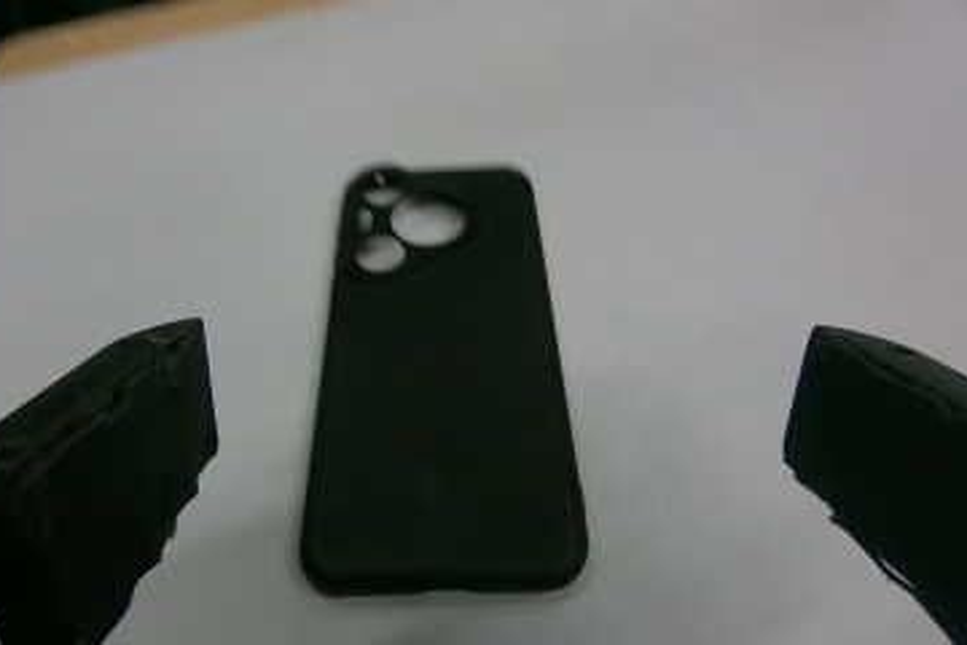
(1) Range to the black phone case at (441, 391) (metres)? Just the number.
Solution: 0.178
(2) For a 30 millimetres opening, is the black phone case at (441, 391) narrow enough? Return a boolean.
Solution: False
